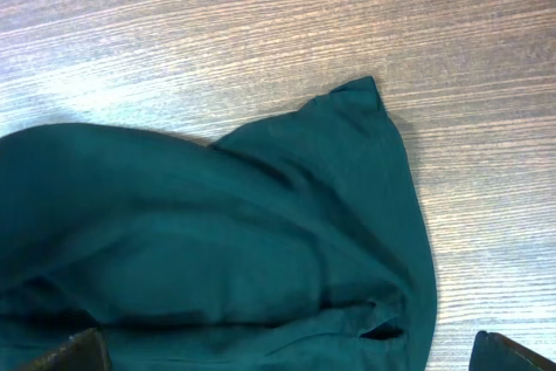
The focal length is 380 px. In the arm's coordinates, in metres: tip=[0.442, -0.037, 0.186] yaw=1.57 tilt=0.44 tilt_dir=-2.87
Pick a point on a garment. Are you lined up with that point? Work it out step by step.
Garment: pixel (235, 251)
Spot straight below the gripper: (331, 254)
Gap right in the picture ~ -0.076 m
Gap up in the picture ~ 0.001 m
Picture right, in the arm's axes = (cos(yaw), sin(yaw)) = (cos(1.57), sin(1.57)) = (0.001, 1.000)
Picture up, in the arm's axes = (-sin(yaw), cos(yaw)) = (-1.000, 0.001)
Move = gap right * picture right + gap up * picture up = -0.076 * (0.001, 1.000) + 0.001 * (-1.000, 0.001) = (-0.001, -0.076) m
Target = tip + move = (0.442, -0.037) + (-0.001, -0.076) = (0.441, -0.113) m
Distance to move = sqrt((-0.001)**2 + (-0.076)**2) = 0.076 m
Lined up (within 0.02 m)? 0.076 >= 0.02, so no
